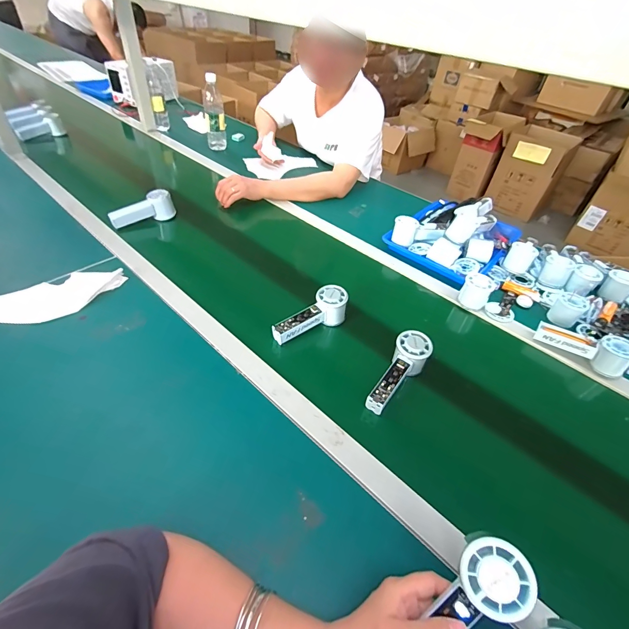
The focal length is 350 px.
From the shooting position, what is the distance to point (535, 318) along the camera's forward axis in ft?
2.376

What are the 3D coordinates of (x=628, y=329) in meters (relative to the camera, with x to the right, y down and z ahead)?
(0.631, 0.031, 0.699)

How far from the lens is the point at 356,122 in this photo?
3.589 ft

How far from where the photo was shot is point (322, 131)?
1167 mm

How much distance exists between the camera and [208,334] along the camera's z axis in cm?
62.0

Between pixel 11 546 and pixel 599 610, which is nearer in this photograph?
pixel 11 546

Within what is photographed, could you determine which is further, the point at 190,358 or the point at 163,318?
the point at 163,318

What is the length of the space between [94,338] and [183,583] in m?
0.431

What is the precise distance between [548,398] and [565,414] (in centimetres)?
4.6

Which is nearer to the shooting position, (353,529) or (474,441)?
(353,529)

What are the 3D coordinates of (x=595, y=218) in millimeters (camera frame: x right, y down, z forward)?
(1804, -619, 2234)

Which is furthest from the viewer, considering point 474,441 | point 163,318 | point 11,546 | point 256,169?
point 256,169

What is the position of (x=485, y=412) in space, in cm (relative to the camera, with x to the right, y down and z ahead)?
(43.5, 24.8, 88.2)

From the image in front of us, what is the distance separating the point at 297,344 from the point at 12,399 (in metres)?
0.434

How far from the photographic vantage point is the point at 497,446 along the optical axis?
34.73 inches

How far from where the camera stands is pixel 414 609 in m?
0.321

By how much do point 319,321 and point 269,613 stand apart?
0.419 m

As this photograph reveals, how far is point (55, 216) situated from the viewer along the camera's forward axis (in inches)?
39.57

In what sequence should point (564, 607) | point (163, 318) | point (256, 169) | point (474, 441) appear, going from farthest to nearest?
point (256, 169) > point (474, 441) > point (564, 607) > point (163, 318)

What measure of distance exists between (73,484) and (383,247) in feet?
2.527

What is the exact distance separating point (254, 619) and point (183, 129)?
61.19 inches

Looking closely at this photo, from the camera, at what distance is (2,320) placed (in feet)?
1.998

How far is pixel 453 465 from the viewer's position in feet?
3.138
